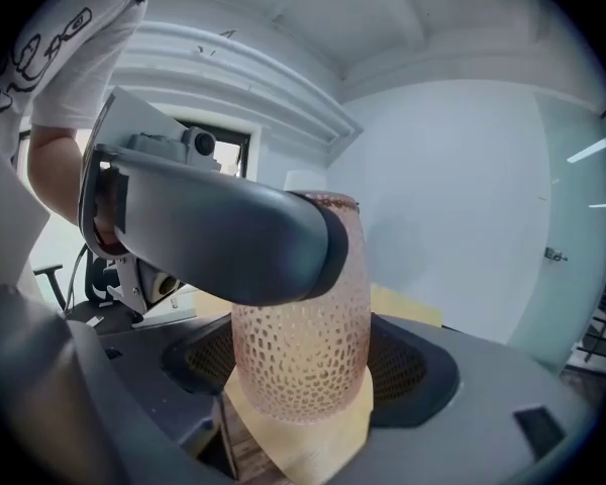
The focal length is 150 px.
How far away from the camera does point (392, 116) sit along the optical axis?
1.191 m

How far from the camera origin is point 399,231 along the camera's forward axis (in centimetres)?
134.6

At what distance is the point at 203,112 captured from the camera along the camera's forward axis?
0.898 m

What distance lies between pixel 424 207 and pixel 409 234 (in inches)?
11.26

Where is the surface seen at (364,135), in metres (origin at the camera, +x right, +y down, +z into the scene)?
(0.702, -1.209, 1.464)

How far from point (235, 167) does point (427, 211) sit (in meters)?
1.983

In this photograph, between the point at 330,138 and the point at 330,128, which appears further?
the point at 330,138

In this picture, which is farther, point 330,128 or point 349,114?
point 330,128

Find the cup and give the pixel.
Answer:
(303, 357)

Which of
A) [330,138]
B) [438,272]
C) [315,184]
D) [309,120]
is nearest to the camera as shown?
[315,184]

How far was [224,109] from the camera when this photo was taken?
0.975m

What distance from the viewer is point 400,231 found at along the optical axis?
4.395 feet

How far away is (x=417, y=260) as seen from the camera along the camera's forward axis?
48.69 inches

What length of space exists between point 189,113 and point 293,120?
1.031m

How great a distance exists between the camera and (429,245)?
3.768 feet

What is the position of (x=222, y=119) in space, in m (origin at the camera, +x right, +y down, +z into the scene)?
(-0.718, -1.106, 1.050)

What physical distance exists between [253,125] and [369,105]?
1345mm

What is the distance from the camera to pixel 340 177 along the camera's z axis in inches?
69.70
